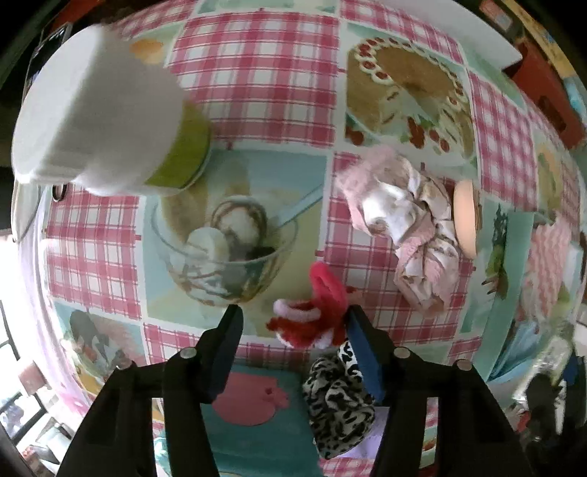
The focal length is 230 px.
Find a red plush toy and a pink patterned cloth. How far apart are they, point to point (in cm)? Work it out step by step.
Red plush toy: at (302, 325), depth ≈ 11.1 cm
Pink patterned cloth: at (394, 201), depth ≈ 10.3 cm
Difference across the image ≈ 7.8 cm
Depth difference = 11.1 − 10.3 = 0.8 cm
Distance = √(difference across the image² + depth difference²) = √(7.8² + 0.8²) = 7.8 cm
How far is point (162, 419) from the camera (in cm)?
14.7
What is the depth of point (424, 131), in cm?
11.8
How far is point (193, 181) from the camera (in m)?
0.11
